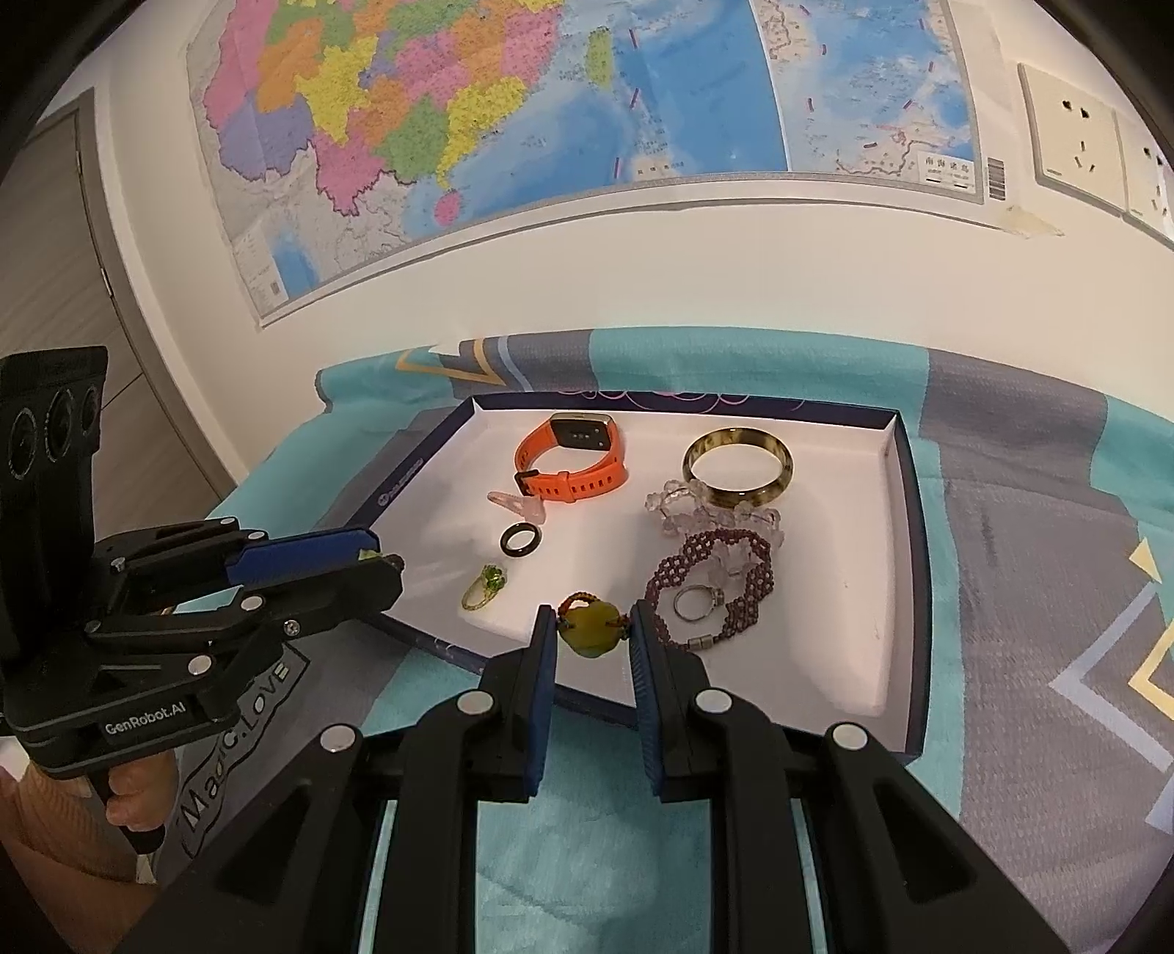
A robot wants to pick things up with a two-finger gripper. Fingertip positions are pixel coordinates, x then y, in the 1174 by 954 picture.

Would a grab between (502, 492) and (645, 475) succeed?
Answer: Yes

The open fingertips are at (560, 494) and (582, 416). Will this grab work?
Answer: No

